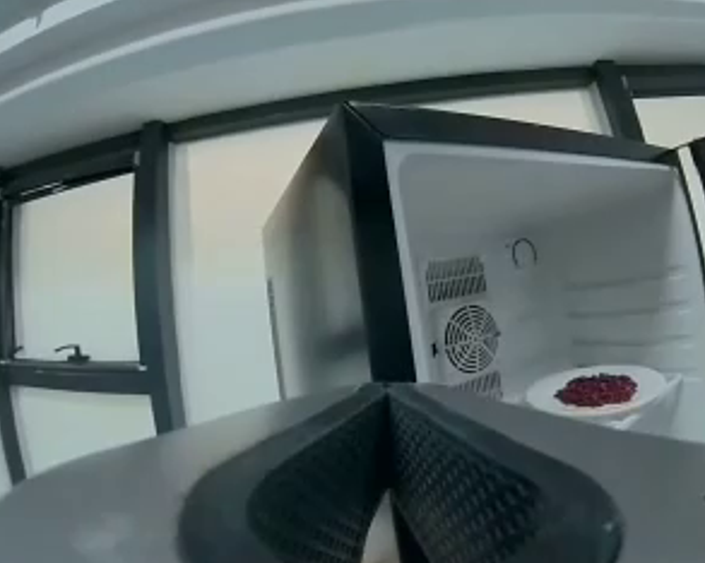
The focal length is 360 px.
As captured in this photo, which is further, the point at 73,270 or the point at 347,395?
the point at 73,270

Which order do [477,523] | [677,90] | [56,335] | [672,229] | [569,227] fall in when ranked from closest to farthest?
[477,523], [672,229], [569,227], [677,90], [56,335]

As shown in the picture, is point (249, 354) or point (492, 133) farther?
point (249, 354)

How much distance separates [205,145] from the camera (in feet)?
3.92

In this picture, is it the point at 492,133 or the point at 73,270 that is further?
the point at 73,270

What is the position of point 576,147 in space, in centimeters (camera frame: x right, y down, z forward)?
(16.9, -9.6, 23.2)

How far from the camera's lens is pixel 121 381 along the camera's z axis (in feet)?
3.88

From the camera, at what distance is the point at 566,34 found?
84.1 cm

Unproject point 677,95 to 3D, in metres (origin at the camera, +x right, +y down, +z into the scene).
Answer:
(1.271, -0.671, 0.980)

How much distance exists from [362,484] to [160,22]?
125.4 centimetres

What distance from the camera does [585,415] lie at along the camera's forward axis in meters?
0.31

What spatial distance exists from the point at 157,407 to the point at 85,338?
0.42 meters

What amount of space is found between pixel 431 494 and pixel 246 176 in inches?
48.06

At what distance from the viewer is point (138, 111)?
3.476 feet

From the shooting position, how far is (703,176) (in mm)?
285

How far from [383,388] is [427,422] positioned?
20mm

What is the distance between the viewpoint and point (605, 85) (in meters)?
0.98

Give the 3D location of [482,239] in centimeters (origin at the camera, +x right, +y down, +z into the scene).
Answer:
(16.7, -5.1, 44.8)

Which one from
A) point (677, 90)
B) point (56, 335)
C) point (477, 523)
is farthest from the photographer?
point (56, 335)

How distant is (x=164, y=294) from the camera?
45.80 inches

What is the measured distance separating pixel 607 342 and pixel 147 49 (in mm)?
1333

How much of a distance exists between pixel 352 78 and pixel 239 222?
60.3 cm

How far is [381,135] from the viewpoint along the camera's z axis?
0.569ft
